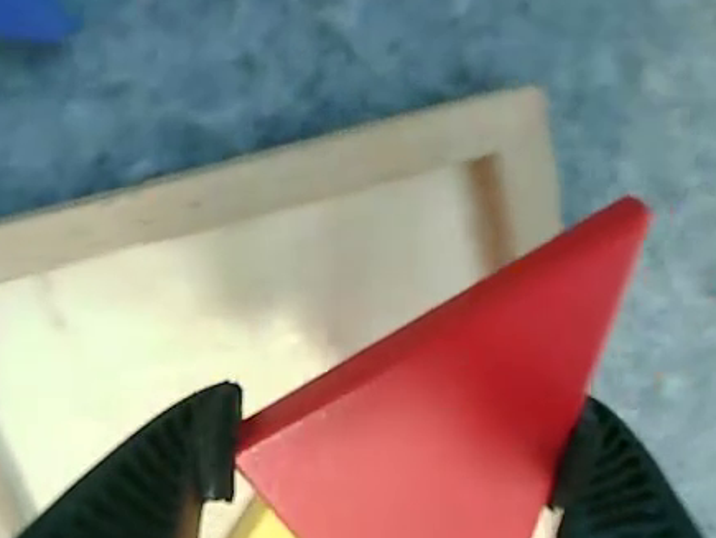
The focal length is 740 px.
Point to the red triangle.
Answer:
(466, 417)

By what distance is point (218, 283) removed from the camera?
0.133 metres

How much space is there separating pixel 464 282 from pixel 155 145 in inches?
2.42

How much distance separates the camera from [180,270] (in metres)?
0.131

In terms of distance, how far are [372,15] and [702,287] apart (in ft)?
0.283

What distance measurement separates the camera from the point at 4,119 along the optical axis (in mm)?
121

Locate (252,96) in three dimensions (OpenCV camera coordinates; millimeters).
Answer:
(-18, -30, 127)

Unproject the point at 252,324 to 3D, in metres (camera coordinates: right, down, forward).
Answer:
(-0.019, 0.010, 0.136)

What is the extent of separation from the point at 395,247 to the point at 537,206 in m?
0.026

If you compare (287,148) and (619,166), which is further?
(619,166)

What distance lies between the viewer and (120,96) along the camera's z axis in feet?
0.404

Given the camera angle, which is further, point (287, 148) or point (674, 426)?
point (674, 426)

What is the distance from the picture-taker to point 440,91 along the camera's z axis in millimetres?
133

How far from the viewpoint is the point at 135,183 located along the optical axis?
128 mm

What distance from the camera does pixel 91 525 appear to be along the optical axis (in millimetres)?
88

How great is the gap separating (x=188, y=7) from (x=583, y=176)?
0.256 ft

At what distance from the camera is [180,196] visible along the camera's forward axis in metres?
0.121
